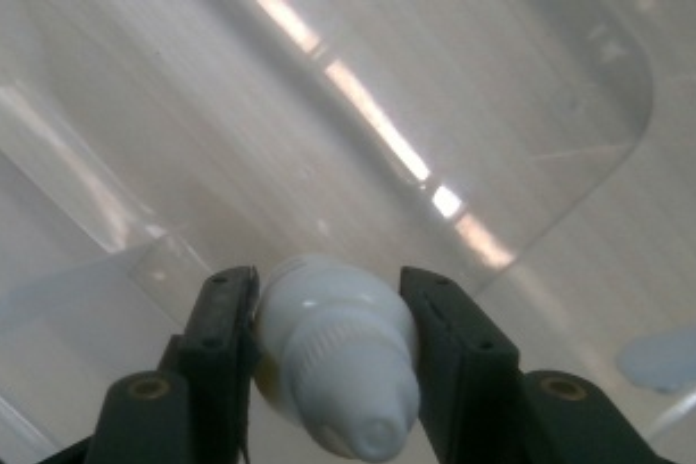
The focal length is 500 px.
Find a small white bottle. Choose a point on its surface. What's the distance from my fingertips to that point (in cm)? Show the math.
Where the fingertips would meet: at (317, 301), depth: about 11.2 cm
Small white bottle: at (335, 321), depth: about 7.8 cm
Ahead = object depth - fingertip depth = 7.8 - 11.2 = -3.4 cm
Right of the fingertips: about 0.0 cm
Down from the fingertips: about 0.1 cm
Total distance = sqrt(ahead^2 + right^2 + down^2) = sqrt((-3.4)^2 + 0.0^2 + 0.1^2) = 3.4 cm
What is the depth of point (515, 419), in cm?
7.0
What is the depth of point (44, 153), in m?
0.167
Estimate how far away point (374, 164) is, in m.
0.168
